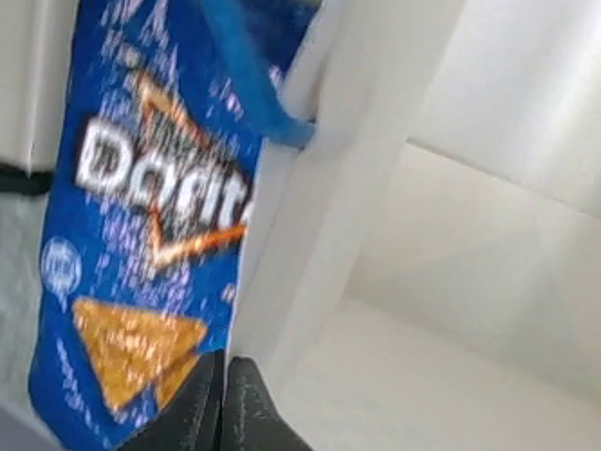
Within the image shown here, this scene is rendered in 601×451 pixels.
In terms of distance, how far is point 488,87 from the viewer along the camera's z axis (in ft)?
1.12

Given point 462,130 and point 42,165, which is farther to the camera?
point 42,165

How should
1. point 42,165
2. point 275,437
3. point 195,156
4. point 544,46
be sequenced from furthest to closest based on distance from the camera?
point 42,165, point 195,156, point 544,46, point 275,437

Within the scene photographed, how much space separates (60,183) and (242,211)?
0.326 ft

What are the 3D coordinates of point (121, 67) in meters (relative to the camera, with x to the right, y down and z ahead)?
(-0.089, -0.078, 0.354)

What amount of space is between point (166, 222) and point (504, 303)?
0.574ft

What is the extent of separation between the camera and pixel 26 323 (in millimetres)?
457

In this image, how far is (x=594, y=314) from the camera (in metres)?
0.35

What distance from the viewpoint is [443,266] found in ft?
1.16

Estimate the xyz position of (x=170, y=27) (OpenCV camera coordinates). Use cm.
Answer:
(-6.3, -9.5, 34.8)

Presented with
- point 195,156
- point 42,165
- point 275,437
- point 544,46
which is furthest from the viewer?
point 42,165

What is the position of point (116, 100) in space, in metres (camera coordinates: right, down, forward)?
(-0.093, -0.063, 0.357)

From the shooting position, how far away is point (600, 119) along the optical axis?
33.2cm

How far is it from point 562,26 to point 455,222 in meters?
0.10

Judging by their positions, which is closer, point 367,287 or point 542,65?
point 542,65

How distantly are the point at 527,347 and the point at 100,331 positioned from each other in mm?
226

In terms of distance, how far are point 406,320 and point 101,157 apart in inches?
6.98

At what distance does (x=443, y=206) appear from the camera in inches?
13.85

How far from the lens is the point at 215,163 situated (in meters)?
0.36

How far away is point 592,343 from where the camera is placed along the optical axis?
1.143 ft

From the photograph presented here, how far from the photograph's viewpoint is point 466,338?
0.35 metres

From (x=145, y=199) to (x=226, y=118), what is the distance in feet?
0.20

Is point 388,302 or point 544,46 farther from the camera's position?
point 388,302
